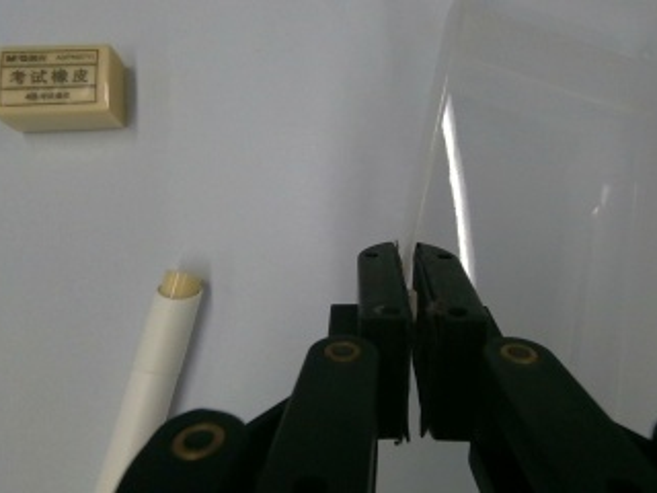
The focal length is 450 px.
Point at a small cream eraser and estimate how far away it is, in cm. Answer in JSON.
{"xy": [56, 87], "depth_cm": 13.1}
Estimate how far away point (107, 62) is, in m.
0.134
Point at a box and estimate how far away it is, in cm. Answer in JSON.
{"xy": [625, 206], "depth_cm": 13.2}
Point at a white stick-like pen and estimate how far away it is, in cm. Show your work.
Position in the image: (157, 370)
Opposite edges: (130, 377), (175, 391)
Size in the image = √((175 - 130)² + (391 - 377)²) = 47 px
True size ≈ 1.3 cm
Depth = focal length · true size / size in the image = 450 · 1.3 / 47 = 12.4 cm
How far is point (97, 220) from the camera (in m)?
0.138
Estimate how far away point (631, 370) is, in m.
0.117
